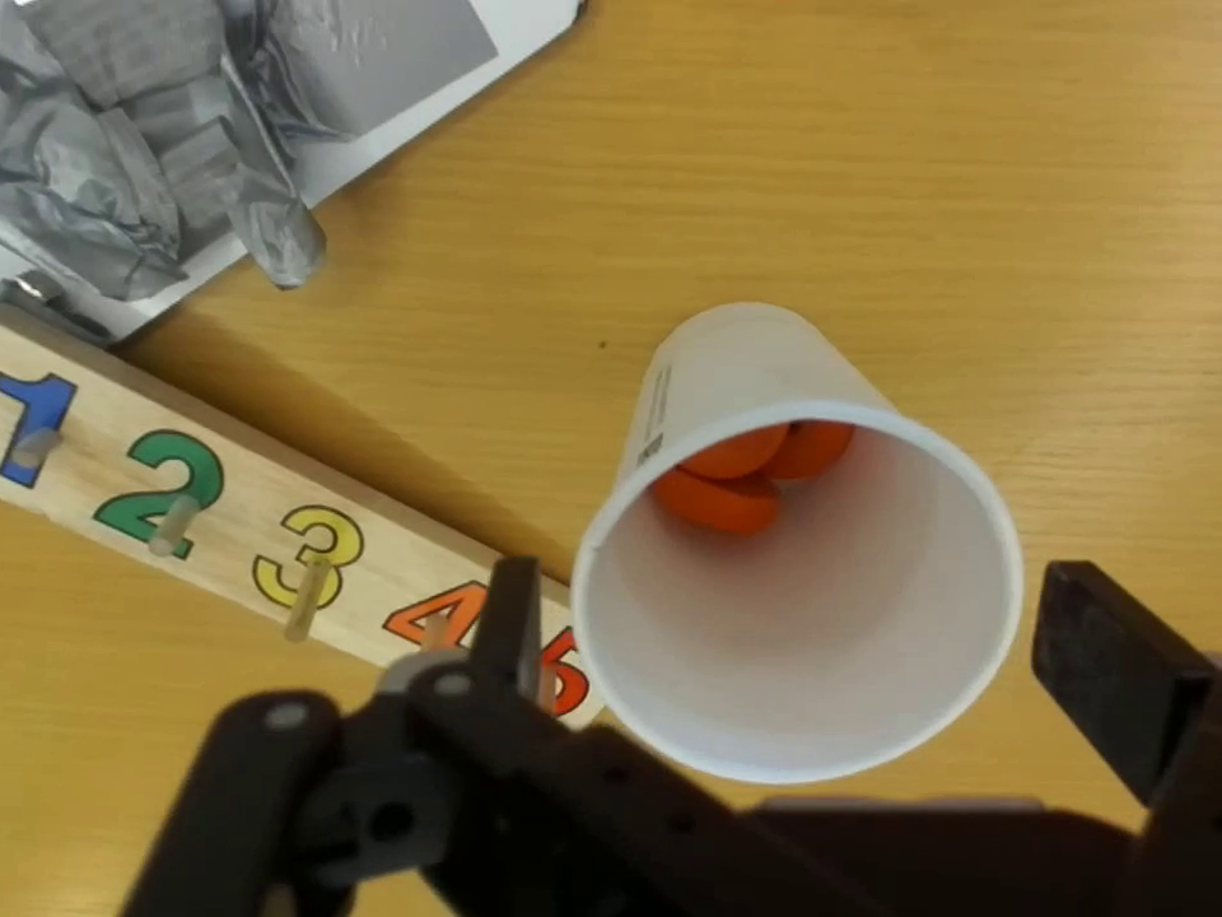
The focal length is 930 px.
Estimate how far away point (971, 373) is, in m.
0.273
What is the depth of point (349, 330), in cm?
27.0
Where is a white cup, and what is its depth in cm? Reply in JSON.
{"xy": [791, 647], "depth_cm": 22.2}
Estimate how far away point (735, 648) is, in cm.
22.4
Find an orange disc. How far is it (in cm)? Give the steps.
Location: (745, 456)
Edge pixels: (694, 473), (784, 439)
Size in the image = √((784 - 694)² + (473 - 439)²) = 96 px
True size ≈ 2.6 cm
Distance = focal length · true size / size in the image = 930 · 2.6 / 96 = 25.2 cm
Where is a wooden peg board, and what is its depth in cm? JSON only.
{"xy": [150, 447], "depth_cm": 25.8}
